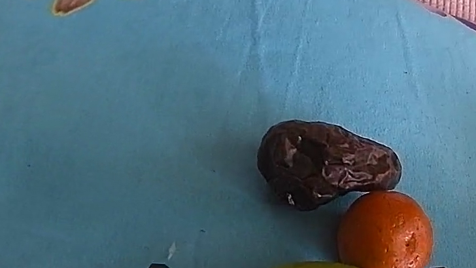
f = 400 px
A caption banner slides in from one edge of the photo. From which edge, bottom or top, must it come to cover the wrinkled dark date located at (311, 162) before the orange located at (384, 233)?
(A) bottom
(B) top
B
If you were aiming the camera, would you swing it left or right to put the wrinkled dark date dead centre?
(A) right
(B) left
A
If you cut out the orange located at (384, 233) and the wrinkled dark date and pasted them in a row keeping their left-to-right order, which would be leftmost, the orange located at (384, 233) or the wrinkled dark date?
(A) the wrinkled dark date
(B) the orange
A
